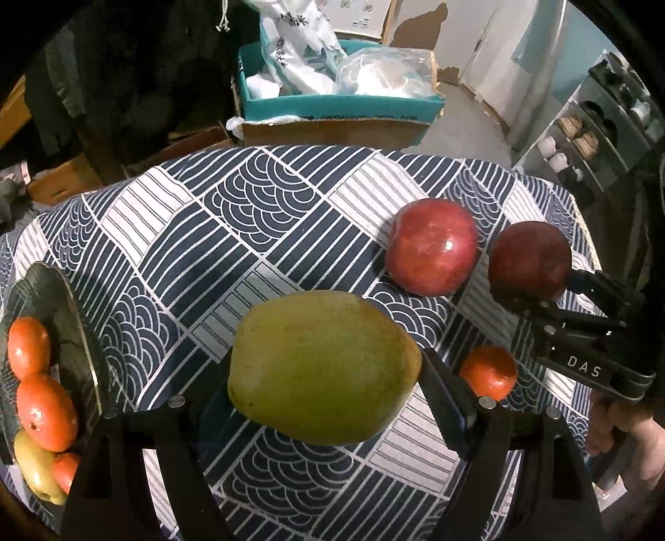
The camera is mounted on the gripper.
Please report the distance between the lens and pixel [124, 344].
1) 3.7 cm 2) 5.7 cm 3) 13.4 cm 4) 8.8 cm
3
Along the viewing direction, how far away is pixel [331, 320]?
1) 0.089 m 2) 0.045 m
1
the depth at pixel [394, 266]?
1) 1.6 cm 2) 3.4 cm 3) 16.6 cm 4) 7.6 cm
3
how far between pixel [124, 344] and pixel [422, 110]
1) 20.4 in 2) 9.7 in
1
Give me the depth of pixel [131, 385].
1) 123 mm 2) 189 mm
1
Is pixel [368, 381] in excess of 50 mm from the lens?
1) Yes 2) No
1
